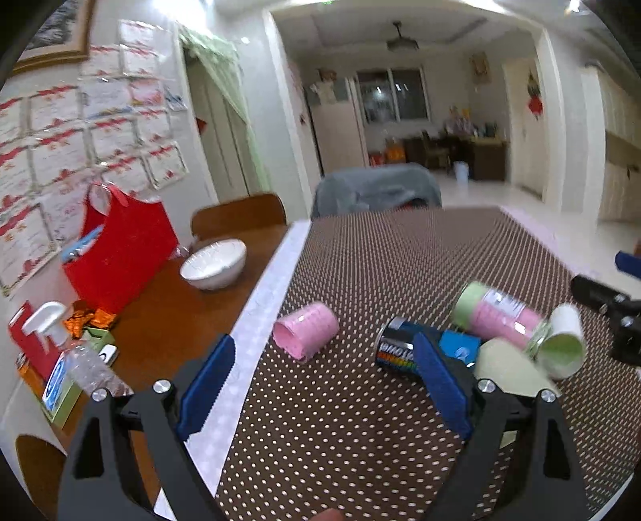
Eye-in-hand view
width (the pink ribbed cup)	6.1 cm
